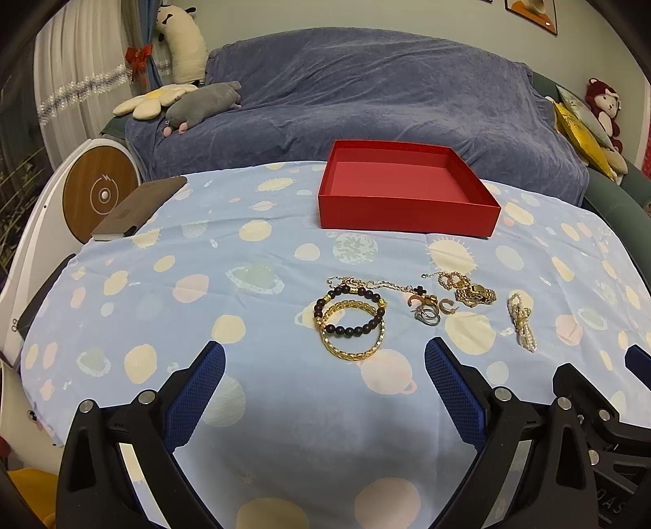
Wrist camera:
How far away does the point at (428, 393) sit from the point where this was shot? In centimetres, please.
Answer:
The camera is 17.3 centimetres from the point at (428, 393).
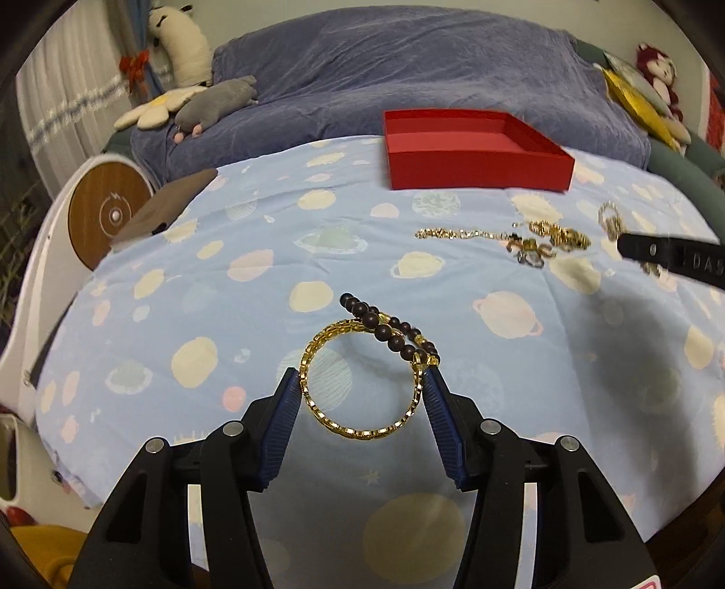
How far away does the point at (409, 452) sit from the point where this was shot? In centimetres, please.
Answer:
The camera is 13.4 centimetres from the point at (409, 452).
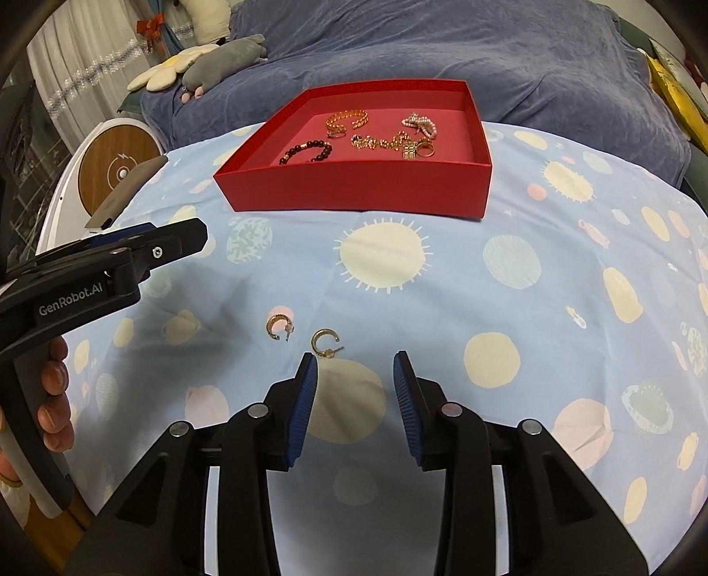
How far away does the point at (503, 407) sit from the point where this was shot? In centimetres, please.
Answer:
The camera is 12.3 centimetres from the point at (503, 407).
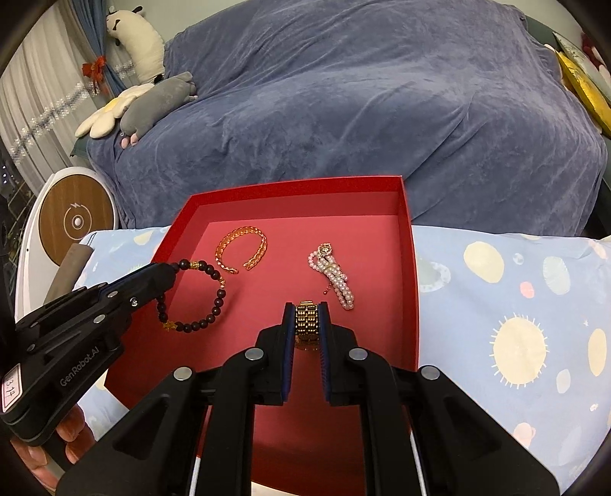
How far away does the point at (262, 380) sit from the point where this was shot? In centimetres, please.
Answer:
The camera is 7.0 centimetres from the point at (262, 380).
